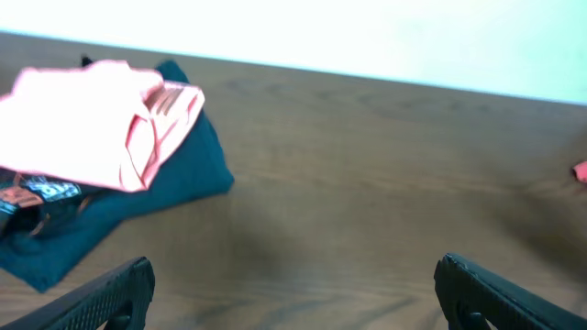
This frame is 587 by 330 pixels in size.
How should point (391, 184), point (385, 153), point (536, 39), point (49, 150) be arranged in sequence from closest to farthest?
point (49, 150)
point (391, 184)
point (385, 153)
point (536, 39)

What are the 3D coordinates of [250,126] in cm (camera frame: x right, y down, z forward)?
(-8.4, -7.1, 55.1)

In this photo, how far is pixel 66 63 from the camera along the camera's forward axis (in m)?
0.579

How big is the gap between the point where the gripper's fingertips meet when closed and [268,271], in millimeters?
308

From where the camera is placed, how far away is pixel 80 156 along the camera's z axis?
30.7 cm

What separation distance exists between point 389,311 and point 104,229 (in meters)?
0.373

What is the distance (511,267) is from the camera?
0.451m

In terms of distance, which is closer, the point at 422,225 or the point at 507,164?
the point at 422,225

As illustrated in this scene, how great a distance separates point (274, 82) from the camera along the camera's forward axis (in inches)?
25.78

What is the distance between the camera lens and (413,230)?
46.4 cm

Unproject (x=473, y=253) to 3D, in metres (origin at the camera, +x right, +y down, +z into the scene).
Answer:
(0.273, 0.136, 0.455)

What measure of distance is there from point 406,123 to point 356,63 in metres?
0.189

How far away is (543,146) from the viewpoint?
0.675 meters

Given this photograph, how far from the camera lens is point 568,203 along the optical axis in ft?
1.859

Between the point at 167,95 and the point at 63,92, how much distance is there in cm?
11.3

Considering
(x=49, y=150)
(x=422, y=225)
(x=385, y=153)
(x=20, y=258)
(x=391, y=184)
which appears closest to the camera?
(x=49, y=150)

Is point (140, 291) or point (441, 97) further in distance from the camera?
point (441, 97)

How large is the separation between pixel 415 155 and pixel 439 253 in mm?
203

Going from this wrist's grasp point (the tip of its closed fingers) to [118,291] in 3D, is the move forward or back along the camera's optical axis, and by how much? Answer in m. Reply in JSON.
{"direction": "back", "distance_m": 0.019}

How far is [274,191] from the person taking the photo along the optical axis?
1.535 feet

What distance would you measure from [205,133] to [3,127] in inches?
8.48

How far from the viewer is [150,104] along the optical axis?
0.383 metres

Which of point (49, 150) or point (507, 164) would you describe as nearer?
point (49, 150)

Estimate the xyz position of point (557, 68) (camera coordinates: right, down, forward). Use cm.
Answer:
(65.1, -24.3, 73.5)

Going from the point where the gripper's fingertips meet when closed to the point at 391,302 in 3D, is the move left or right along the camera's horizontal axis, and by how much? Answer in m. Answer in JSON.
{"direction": "right", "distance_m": 0.124}

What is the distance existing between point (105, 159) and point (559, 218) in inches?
28.43

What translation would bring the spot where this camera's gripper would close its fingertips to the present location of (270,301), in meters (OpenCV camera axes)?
(-0.031, 0.131, 0.265)
